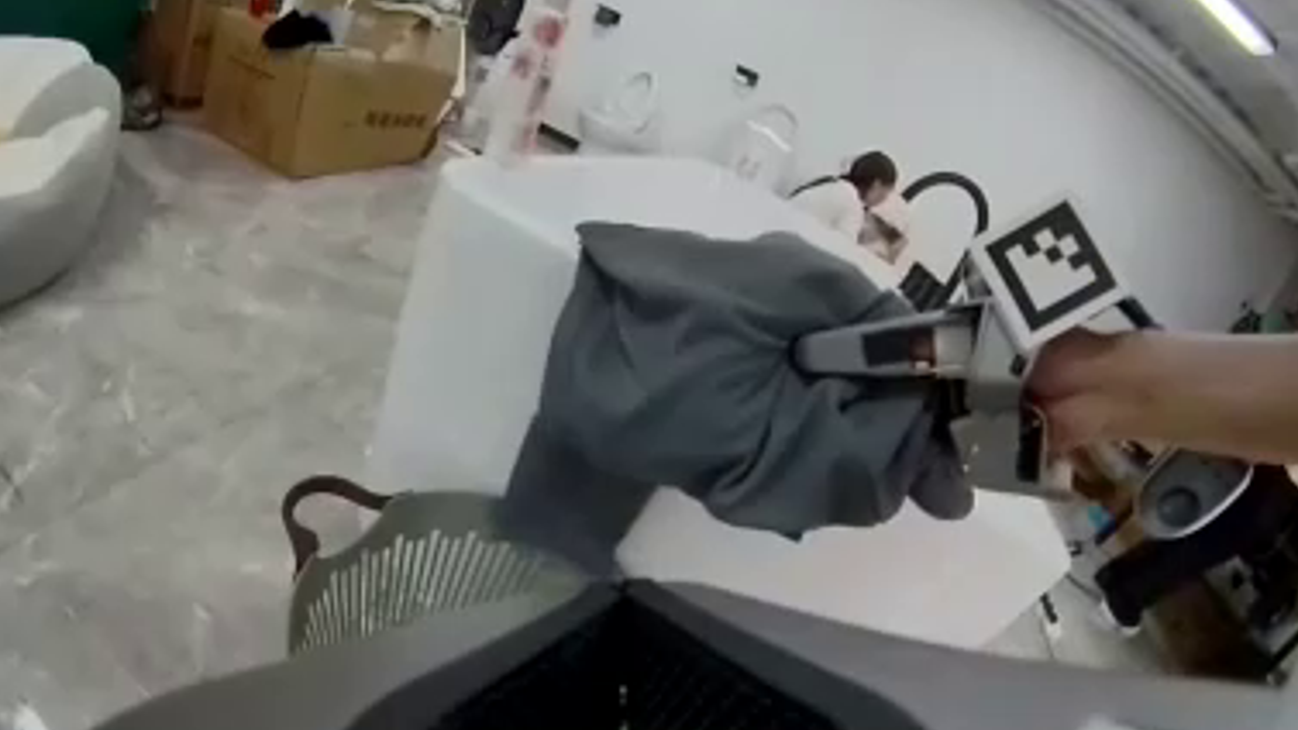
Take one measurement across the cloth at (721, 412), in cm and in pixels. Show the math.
Real size ≈ 20.4 cm
Opposite edges: (693, 235), (739, 525)
Size in pixels = √((739 - 693)² + (525 - 235)²) = 294 px
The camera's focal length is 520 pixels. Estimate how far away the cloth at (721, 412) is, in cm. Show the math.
Distance from the camera = focal length × real size / size in pixels = 520 × 20.4 / 294 = 36.1 cm
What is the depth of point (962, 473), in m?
0.272
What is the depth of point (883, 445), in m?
0.275
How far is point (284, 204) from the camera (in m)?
1.403
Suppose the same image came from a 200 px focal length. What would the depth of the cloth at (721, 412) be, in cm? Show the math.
Distance from the camera = focal length × real size / size in pixels = 200 × 20.4 / 294 = 13.9 cm
